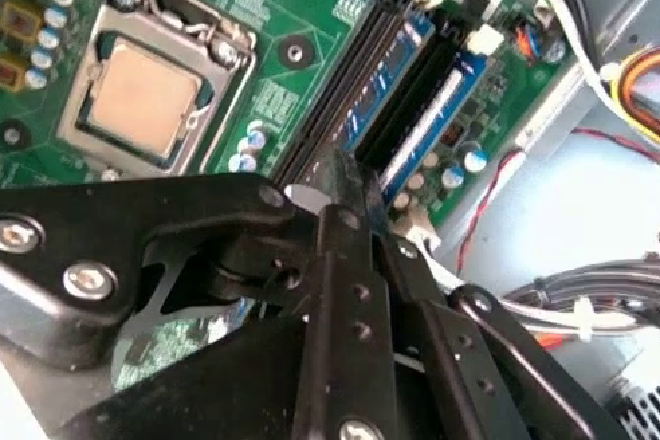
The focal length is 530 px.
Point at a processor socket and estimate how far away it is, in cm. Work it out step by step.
Position in the image: (165, 69)
Endpoints: (84, 51), (229, 119)
Size in the image = √((229 − 84)² + (119 − 51)²) = 160 px
Real size ≈ 5.1 cm
Depth = focal length × real size ÷ size in the image = 530 × 5.1 ÷ 160 = 16.9 cm
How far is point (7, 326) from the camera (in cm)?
7.4
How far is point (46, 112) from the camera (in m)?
0.182
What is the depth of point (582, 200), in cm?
21.5
